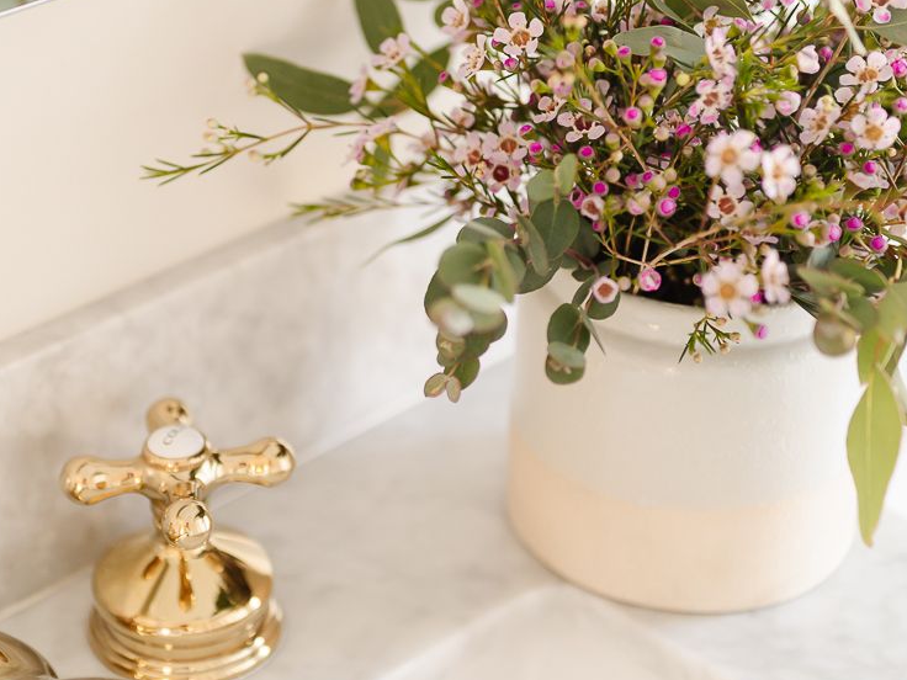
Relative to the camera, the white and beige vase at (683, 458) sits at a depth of 97 cm.
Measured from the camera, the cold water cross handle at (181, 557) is 98 cm away.
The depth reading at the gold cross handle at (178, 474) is 95 cm.
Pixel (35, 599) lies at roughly 103 cm from the camera.
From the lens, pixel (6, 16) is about 93 cm away.
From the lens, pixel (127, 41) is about 98 cm away.
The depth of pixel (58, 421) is 100 cm.
